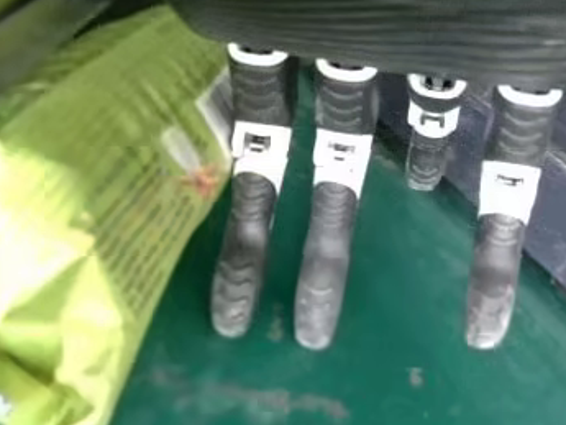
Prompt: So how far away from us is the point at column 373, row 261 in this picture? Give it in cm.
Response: About 21.4 centimetres.

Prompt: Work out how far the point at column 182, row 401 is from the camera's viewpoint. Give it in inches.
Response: 5.2 inches, roughly.

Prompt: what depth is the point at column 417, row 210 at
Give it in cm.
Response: Its depth is about 25.8 centimetres.

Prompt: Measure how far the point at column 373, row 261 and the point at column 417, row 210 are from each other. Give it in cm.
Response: ~5.4 centimetres

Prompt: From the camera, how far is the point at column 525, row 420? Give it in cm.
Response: Approximately 16.8 centimetres.

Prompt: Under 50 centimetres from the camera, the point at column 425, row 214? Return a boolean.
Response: True

